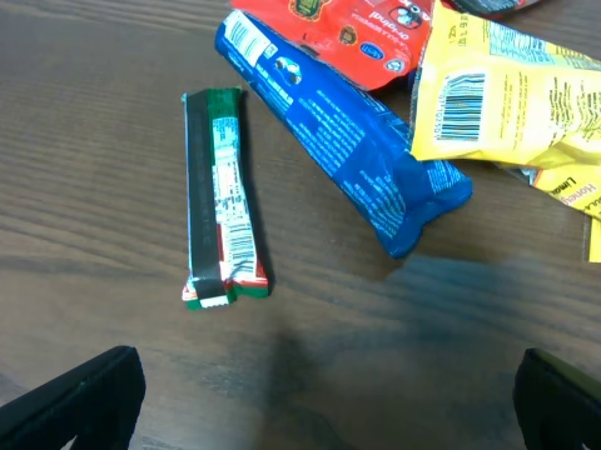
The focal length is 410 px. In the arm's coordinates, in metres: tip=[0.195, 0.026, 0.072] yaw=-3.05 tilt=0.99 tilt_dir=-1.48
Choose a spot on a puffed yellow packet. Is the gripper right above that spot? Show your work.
Puffed yellow packet: pixel (527, 106)
Going straight down, the gripper lands at: (323, 411)
Error right in the image ≈ 0.089 m
Error up in the image ≈ 0.116 m
Image right, in the arm's axes = (cos(yaw), sin(yaw)) = (cos(-3.05), sin(-3.05)) = (-0.996, -0.091)
Image up, in the arm's axes = (-sin(yaw), cos(yaw)) = (0.091, -0.996)
Move = error right · image right + error up · image up = 0.089 · (-0.996, -0.091) + 0.116 · (0.091, -0.996) = (-0.078, -0.124) m
New position = tip + move = (0.195, 0.026) + (-0.078, -0.124) = (0.117, -0.098) m
Distance to move = √((-0.078)² + (-0.124)²) = 0.146 m
Lined up (within 0.02 m)? 0.146 ≥ 0.02, so no
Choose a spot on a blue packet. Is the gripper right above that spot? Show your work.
Blue packet: pixel (402, 191)
Going straight down, the gripper lands at: (323, 411)
Error right in the image ≈ 0.035 m
Error up in the image ≈ 0.088 m
Image right, in the arm's axes = (cos(yaw), sin(yaw)) = (cos(-3.05), sin(-3.05)) = (-0.996, -0.091)
Image up, in the arm's axes = (-sin(yaw), cos(yaw)) = (0.091, -0.996)
Move = error right · image right + error up · image up = 0.035 · (-0.996, -0.091) + 0.088 · (0.091, -0.996) = (-0.027, -0.091) m
New position = tip + move = (0.195, 0.026) + (-0.027, -0.091) = (0.168, -0.065) m
Distance to move = √((-0.027)² + (-0.091)²) = 0.095 m
Lined up (within 0.02 m)? 0.095 ≥ 0.02, so no
